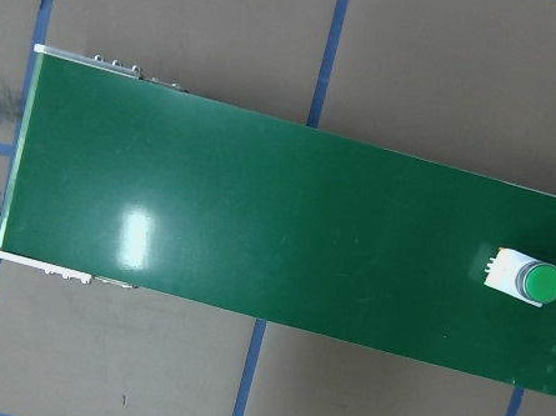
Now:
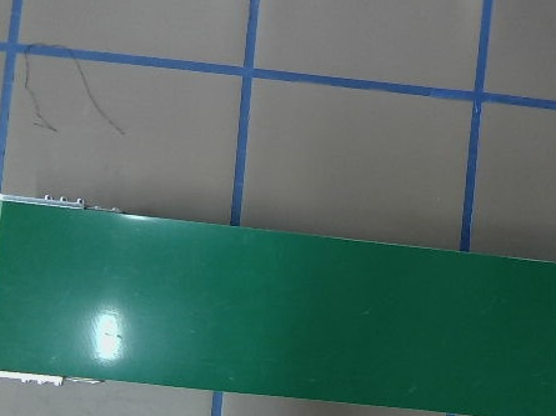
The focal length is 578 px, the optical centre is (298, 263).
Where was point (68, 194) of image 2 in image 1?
[122, 58]
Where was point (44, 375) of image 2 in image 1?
[70, 269]
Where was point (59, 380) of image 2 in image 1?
[86, 278]
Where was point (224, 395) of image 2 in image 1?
[267, 323]
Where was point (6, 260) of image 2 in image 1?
[41, 128]
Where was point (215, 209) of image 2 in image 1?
[291, 105]
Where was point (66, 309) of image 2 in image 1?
[104, 197]
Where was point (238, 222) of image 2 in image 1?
[315, 125]
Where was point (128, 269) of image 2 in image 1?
[181, 161]
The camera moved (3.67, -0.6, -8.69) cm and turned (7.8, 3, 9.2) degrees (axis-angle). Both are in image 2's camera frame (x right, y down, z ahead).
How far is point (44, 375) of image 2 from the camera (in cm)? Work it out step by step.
Match in image 1: (70, 269)
Lens distortion: small
With the camera's turn undone = (70, 269) rotated by (-7.8, -3, -9.2) degrees = (41, 390)
Disparity in y = 390 − 375 = 15 px
Pixels from centre = 390 − 263 = 127 px
Depth = (focal length × move down − pixels from centre × move ahead) ÷ disparity = (578 × (-0.6) − 127 × (-8.69)) ÷ 15 = (-346.8 − (-1103.63)) ÷ 15 = 756.83 ÷ 15 = 50.5 cm
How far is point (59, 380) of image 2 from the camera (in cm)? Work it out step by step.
Match in image 1: (86, 278)
Lens distortion: small
With the camera's turn undone = (86, 278) rotated by (-7.8, -3, -9.2) degrees = (59, 396)
Disparity in y = 396 − 380 = 16 px
Pixels from centre = 396 − 263 = 133 px
Depth = (focal length × move down − pixels from centre × move ahead) ÷ disparity = (578 × (-0.6) − 133 × (-8.69)) ÷ 16 = (-346.8 − (-1155.77)) ÷ 16 = 808.97 ÷ 16 = 50.6 cm
